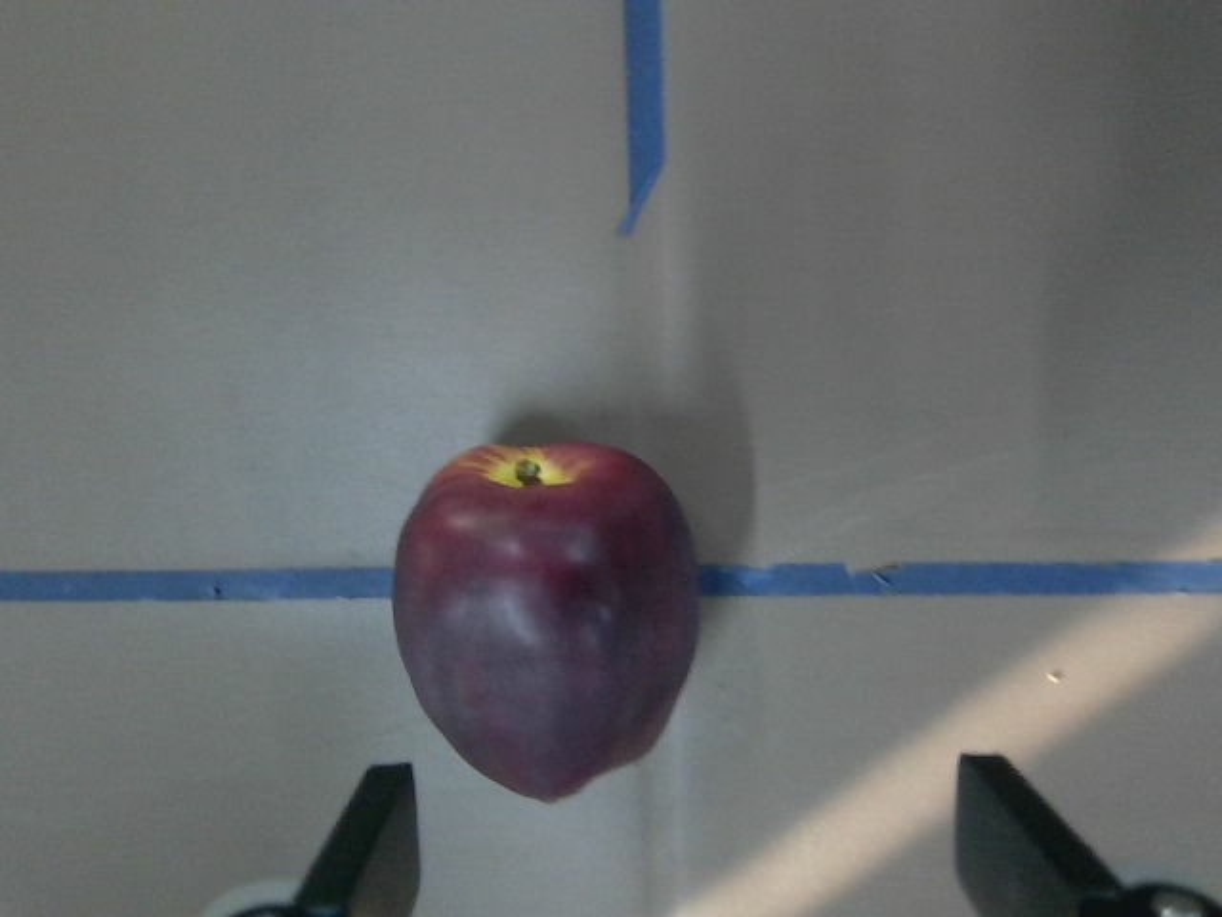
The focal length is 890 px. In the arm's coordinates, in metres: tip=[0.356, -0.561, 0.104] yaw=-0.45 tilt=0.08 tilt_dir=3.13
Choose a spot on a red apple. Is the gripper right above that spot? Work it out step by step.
Red apple: pixel (548, 597)
Going straight down, the gripper lands at: (680, 654)
Offset right in the image ≈ -0.030 m
Offset up in the image ≈ 0.021 m
Image right, in the arm's axes = (cos(yaw), sin(yaw)) = (cos(-0.45), sin(-0.45)) = (0.900, -0.435)
Image up, in the arm's axes = (-sin(yaw), cos(yaw)) = (0.435, 0.900)
Move = offset right × image right + offset up × image up = -0.030 × (0.900, -0.435) + 0.021 × (0.435, 0.900) = (-0.018, 0.032) m
New position = tip + move = (0.356, -0.561) + (-0.018, 0.032) = (0.338, -0.529) m
Distance to move = √((-0.018)² + 0.032²) = 0.037 m
Lined up (within 0.02 m)? 0.037 ≥ 0.02, so no
